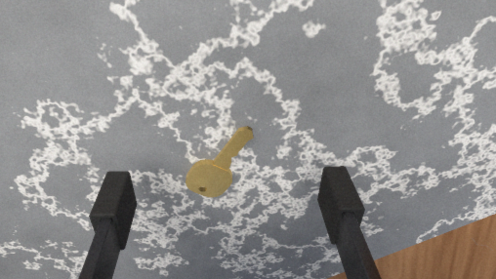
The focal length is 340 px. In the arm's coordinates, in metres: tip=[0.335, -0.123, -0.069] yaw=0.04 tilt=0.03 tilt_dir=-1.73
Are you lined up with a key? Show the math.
Key: at (217, 168)
Going straight down, the gripper lands at: (226, 141)
Gap right in the image ≈ -0.006 m
Gap up in the image ≈ -0.014 m
Image right, in the arm's axes = (cos(yaw), sin(yaw)) = (cos(0.04), sin(0.04)) = (0.999, 0.040)
Image up, in the arm's axes = (-sin(yaw), cos(yaw)) = (-0.040, 0.999)
Move = gap right · image right + gap up · image up = -0.006 · (0.999, 0.040) + (-0.014) · (-0.040, 0.999) = (-0.005, -0.014) m
Target = tip + move = (0.335, -0.123) + (-0.005, -0.014) = (0.330, -0.137) m
Distance to move = √((-0.005)² + (-0.014)²) = 0.015 m
Lined up (within 0.02 m)? 0.015 < 0.02, so yes
